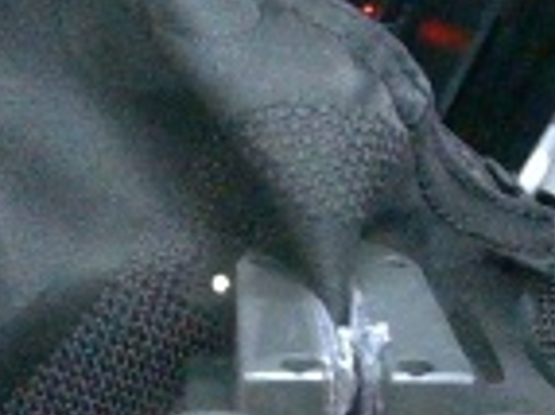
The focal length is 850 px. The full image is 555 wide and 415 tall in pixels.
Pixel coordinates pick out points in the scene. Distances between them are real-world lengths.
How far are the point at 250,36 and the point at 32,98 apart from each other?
35 mm

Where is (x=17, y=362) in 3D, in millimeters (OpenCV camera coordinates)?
(-35, 21, 109)

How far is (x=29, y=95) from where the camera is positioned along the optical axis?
128 millimetres

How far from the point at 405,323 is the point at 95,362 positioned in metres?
0.04

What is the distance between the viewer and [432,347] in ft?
0.28

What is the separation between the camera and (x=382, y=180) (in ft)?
0.37

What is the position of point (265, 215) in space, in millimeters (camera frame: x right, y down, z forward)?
(-2, 1, 104)

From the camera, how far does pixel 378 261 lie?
0.356 ft

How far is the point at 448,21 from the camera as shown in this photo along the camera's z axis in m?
2.16

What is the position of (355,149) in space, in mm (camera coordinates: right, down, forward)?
(9, -7, 106)

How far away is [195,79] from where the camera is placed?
0.362 feet

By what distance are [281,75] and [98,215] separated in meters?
0.03

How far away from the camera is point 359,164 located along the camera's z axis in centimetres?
10.6

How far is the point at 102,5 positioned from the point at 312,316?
2.42 inches

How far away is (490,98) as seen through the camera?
7.292 ft

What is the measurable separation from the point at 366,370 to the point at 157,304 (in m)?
0.04

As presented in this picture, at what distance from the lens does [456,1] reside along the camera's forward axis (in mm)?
2136
